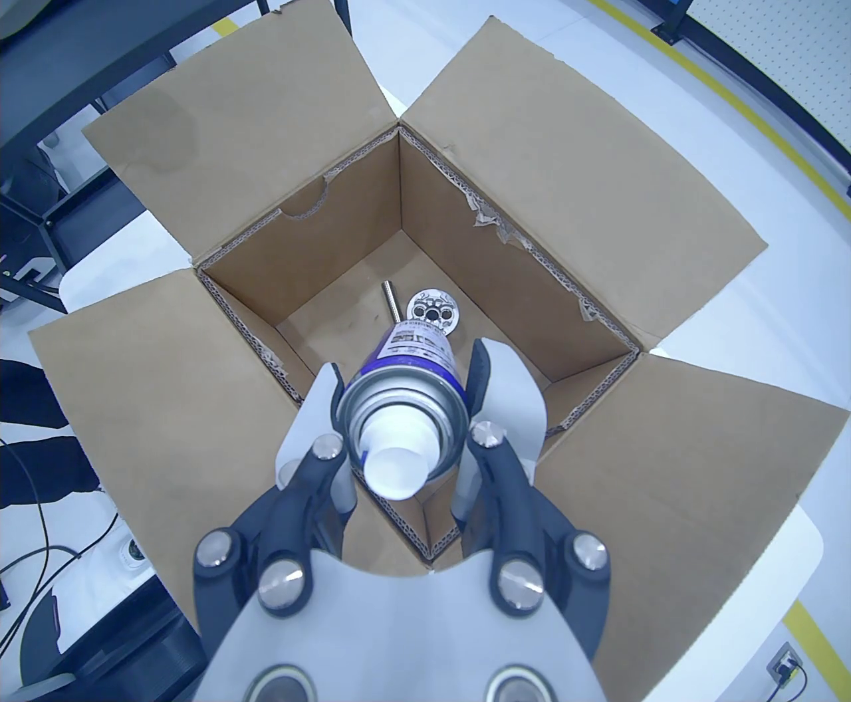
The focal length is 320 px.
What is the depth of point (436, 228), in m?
0.371
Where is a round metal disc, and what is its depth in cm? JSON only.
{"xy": [433, 309], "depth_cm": 36.0}
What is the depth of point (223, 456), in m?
0.207
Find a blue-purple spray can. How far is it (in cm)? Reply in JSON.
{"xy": [417, 348], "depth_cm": 11.2}
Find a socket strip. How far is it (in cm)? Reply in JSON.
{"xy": [129, 553], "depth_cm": 58.4}
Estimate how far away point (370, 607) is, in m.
0.055
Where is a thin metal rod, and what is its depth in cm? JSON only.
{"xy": [391, 300], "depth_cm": 40.4}
